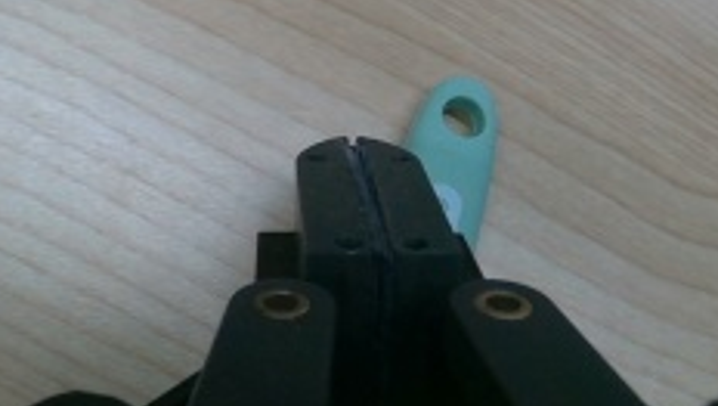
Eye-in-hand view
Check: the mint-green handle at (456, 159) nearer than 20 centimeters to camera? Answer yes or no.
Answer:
yes
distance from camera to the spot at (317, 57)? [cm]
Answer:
12.4
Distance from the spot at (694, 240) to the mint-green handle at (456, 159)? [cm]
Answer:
5.0
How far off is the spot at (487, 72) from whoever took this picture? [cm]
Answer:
13.2
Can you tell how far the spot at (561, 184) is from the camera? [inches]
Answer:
5.2
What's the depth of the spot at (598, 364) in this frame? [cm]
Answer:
6.4
